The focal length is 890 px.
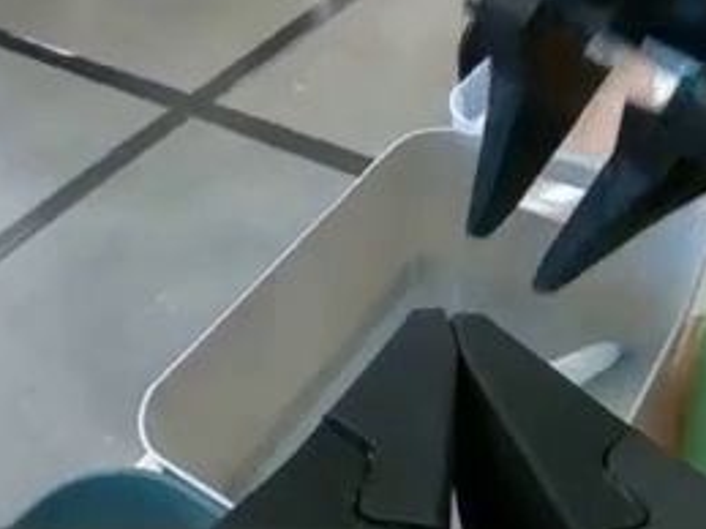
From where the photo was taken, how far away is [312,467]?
69 millimetres

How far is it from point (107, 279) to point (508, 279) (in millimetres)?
1488

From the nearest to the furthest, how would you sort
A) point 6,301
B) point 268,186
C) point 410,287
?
1. point 410,287
2. point 6,301
3. point 268,186

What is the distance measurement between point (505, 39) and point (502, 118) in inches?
1.02

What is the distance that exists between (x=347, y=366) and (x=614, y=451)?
12.79 inches

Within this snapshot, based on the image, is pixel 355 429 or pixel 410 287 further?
pixel 410 287

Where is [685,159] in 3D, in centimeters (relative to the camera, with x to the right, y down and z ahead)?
(9.7, -3.1, 25.3)

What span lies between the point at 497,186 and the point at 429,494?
0.233 metres

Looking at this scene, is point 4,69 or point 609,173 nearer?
point 609,173

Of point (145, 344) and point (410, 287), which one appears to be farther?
point (145, 344)

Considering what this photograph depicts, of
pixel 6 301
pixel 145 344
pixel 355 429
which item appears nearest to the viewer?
pixel 355 429

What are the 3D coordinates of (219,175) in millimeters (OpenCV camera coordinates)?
(-304, -203, 2013)

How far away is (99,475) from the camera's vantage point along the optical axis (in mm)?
277

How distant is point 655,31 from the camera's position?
0.239 meters

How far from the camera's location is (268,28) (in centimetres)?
252.5

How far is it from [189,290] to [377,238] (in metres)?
1.388

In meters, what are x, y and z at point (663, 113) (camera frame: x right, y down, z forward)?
(0.084, -0.041, 0.235)

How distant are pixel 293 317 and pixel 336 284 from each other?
0.099ft

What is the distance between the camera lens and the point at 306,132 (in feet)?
6.896

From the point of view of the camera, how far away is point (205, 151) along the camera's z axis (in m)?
2.088

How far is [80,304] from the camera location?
1.738 meters

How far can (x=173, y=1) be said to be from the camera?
2.732 meters

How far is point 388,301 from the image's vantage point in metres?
0.413
